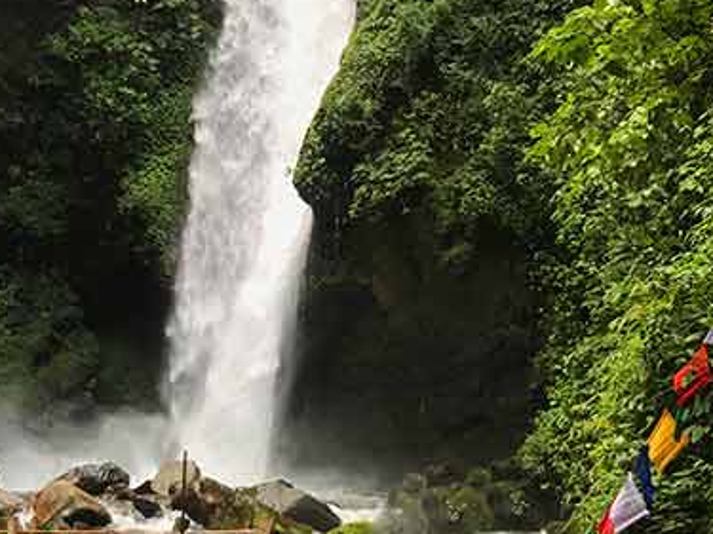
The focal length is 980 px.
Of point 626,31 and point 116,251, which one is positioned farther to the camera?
point 116,251

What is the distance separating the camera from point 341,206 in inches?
563

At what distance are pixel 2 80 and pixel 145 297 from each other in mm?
4886

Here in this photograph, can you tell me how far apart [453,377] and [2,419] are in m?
8.40

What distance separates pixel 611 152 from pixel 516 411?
6543mm

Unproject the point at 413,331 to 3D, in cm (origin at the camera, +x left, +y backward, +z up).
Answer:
(-78, -1396, -91)

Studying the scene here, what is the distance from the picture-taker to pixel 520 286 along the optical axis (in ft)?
41.1

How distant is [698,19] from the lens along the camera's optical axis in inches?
245

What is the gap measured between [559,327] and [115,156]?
33.0ft

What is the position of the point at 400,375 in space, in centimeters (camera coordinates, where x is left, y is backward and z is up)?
(-62, -1452, -160)

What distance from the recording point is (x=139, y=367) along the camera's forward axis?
1865 cm

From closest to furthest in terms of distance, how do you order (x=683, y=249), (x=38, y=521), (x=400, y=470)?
1. (x=683, y=249)
2. (x=38, y=521)
3. (x=400, y=470)

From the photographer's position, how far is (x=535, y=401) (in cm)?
1243

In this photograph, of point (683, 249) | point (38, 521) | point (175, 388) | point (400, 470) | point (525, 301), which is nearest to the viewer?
point (683, 249)

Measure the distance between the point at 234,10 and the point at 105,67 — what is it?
2.94 m

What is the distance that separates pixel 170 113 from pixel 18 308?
475cm

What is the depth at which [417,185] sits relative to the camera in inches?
518

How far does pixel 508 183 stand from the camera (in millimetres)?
12451

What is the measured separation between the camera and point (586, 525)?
324 inches

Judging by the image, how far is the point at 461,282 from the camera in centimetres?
1301

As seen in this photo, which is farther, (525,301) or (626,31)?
(525,301)

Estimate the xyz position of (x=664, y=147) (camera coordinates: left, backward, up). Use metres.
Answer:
(-2.10, -6.90, 0.82)
